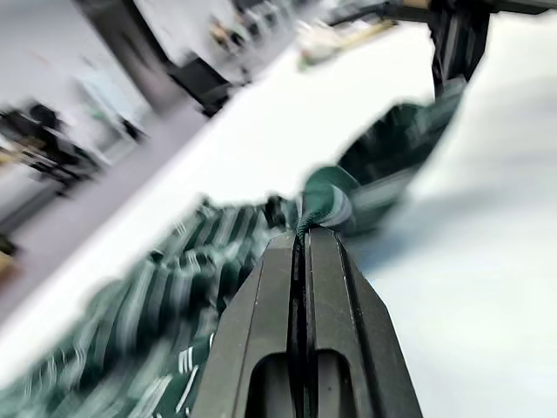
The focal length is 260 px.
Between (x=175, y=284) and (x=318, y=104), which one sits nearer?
(x=175, y=284)

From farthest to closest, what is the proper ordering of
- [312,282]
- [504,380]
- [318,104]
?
1. [318,104]
2. [504,380]
3. [312,282]

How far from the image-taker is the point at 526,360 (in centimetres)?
14.9

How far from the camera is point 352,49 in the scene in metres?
0.705

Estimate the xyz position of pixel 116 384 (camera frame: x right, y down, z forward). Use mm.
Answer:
(-138, 129, 211)

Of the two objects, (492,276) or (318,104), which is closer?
(492,276)

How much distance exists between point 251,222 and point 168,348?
0.133m

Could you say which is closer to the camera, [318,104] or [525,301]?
[525,301]

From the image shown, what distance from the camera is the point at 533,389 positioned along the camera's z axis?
138 millimetres

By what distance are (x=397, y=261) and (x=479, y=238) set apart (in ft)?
0.216

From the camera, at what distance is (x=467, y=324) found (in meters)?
0.174

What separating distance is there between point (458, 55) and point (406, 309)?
19.4cm

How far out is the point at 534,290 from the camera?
17.2cm

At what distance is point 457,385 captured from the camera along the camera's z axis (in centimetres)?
15.4

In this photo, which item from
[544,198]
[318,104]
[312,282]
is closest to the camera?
[312,282]

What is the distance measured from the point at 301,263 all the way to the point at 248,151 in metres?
0.466

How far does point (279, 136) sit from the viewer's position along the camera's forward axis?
499mm

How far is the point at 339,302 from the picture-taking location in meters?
0.061

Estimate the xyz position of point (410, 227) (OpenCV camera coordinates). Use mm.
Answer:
(112, 3, 243)

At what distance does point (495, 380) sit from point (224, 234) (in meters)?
0.240

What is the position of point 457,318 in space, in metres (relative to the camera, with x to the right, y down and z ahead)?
(0.114, 0.064, 0.179)

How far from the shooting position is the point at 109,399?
0.206 metres

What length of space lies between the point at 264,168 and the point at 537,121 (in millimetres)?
341
